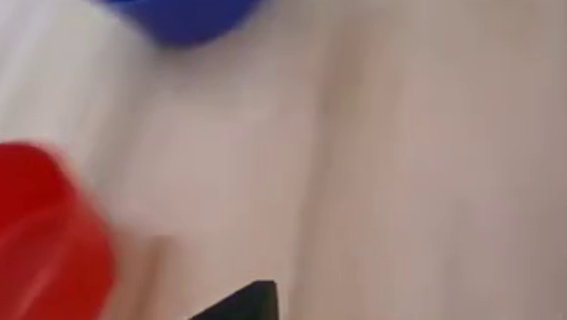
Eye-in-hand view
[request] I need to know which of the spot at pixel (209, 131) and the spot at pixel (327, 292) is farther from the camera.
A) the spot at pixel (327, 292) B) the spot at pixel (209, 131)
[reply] B
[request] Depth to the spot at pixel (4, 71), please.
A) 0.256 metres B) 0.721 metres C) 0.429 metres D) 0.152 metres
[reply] C
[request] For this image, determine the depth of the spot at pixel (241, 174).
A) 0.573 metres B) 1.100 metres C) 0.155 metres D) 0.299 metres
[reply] D
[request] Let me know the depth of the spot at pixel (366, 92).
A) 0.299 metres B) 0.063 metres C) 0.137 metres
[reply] A
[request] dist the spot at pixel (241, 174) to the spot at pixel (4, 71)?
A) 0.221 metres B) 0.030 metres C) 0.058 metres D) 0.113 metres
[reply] A
